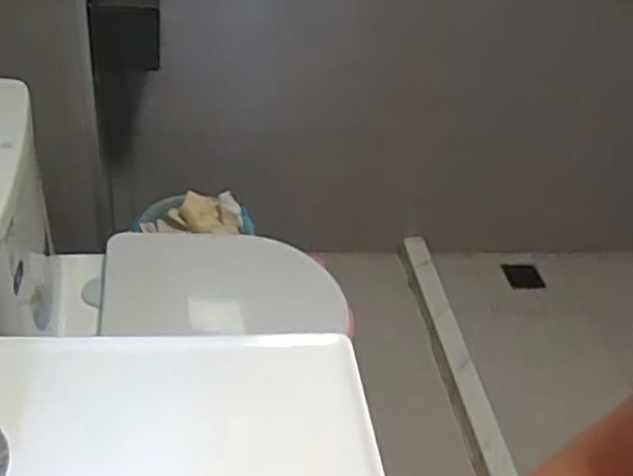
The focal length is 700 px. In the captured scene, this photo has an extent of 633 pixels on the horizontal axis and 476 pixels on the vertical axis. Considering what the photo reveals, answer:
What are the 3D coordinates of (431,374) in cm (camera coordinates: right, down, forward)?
(27.4, 33.2, 170.5)

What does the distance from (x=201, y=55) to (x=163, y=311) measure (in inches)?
19.22

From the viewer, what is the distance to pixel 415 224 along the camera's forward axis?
6.167 feet

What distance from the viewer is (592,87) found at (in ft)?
5.61

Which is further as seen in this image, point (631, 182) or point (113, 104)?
point (631, 182)

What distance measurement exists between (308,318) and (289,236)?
1.689 feet

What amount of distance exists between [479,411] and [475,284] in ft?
1.46

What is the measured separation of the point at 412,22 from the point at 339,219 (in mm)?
539

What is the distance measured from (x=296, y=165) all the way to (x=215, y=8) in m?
0.40

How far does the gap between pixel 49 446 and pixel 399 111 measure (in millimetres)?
1274

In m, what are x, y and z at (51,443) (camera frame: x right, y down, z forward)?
(-0.203, 0.157, 0.500)

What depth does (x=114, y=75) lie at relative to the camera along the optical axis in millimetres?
1243

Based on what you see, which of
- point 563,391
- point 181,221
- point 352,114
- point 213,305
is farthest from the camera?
point 563,391

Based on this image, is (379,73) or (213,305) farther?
(379,73)

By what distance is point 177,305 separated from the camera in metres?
1.23

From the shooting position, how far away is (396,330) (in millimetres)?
1745

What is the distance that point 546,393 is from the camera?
186.7cm

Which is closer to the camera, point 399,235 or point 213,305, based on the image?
point 213,305

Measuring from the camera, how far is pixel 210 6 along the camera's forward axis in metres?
1.41

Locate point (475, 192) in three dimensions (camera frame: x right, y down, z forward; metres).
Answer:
(0.391, -0.108, 1.861)

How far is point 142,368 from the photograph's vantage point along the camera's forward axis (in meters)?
0.57

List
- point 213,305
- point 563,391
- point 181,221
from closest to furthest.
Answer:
point 213,305, point 181,221, point 563,391

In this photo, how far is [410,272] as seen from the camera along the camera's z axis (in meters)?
1.82
